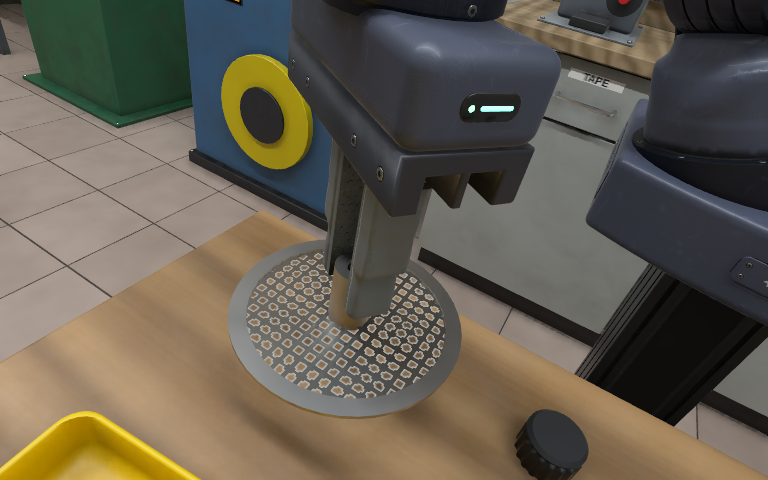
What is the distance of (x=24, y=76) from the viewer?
226.3 centimetres

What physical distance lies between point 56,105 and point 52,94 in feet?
0.43

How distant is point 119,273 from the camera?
4.516 feet

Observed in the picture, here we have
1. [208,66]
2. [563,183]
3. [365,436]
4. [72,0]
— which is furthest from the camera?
[72,0]

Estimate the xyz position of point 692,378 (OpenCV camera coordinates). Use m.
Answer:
(0.513, 0.231, 0.750)

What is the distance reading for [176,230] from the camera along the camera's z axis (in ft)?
5.17

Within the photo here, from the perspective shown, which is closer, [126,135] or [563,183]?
[563,183]

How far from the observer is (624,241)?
44.6 centimetres

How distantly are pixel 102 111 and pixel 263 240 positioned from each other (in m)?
2.24

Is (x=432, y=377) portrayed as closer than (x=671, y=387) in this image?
Yes

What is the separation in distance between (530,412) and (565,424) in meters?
0.03

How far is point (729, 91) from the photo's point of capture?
367 mm

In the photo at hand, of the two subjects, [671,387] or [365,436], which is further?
[671,387]

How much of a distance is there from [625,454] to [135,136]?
2253mm

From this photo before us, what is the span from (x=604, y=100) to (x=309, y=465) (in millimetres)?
1128

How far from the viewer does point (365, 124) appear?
0.440ft

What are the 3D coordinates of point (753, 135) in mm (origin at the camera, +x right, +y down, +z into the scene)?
(304, -86, 371)

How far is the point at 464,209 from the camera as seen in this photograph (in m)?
1.42

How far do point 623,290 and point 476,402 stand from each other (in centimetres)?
119.5

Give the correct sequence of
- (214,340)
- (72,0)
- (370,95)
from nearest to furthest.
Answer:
1. (370,95)
2. (214,340)
3. (72,0)

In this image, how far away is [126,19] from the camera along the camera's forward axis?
193.6 centimetres

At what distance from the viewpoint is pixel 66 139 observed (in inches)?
75.30

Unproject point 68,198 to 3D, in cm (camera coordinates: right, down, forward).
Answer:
(-112.9, -14.9, 161.2)
